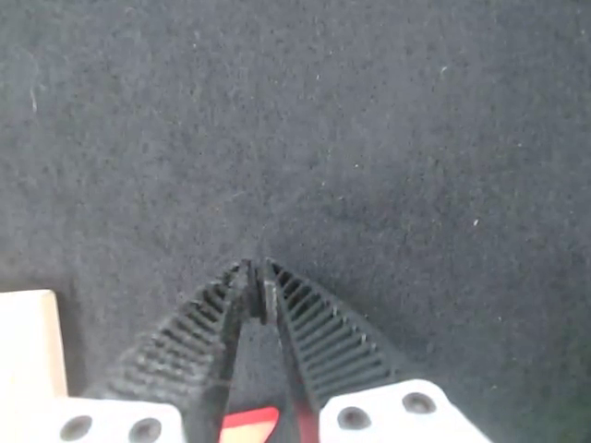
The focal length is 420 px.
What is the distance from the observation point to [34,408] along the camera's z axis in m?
0.13

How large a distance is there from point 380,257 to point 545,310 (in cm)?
5.4

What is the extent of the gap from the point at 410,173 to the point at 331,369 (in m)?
0.07

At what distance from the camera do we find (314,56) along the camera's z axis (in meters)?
0.13

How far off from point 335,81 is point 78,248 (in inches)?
3.94

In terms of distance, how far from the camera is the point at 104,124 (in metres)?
0.14

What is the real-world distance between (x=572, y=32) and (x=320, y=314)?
11.8 cm

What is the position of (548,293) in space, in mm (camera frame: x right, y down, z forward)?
(81, 25, 133)

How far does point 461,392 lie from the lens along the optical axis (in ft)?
0.45

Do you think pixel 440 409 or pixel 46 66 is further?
pixel 46 66

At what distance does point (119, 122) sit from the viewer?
137 millimetres

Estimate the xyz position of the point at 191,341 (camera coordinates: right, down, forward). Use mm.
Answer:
(-21, 27, 90)

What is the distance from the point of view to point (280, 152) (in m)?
0.14

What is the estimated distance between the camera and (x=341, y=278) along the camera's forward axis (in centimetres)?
13.6

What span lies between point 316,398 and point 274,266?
0.162ft

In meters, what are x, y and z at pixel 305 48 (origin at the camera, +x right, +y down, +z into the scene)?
(0.005, -0.053, 0.133)

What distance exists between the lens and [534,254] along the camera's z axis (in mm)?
133

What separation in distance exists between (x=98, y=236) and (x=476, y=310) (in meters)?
0.12

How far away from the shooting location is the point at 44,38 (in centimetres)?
13.7

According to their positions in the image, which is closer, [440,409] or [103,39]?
[440,409]

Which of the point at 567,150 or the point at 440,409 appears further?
the point at 567,150
